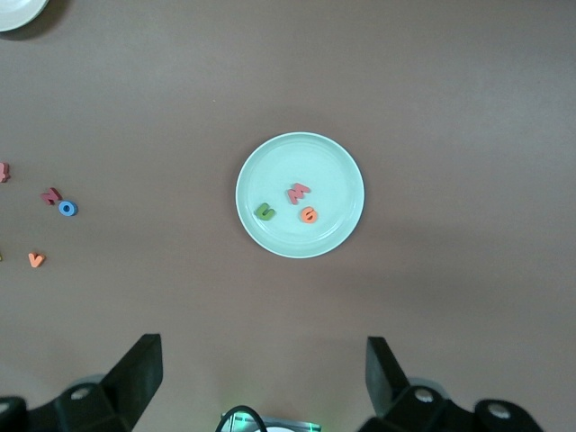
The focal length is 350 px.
Q: Give the along-axis distance from the fingertip plane to the plate at <307, 159>. In cm, please. Return JSON.
A: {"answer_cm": 39.4}
Q: how far is the plate at <307, 159> off the gripper centerline, left or right? In cm, please. Return JSON. Use signs: + is left.
A: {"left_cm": -4.1}
Q: In the wrist-mounted camera's frame, is an up or a down shift needed to point at the plate at <307, 159>? Return JSON.
A: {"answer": "up"}
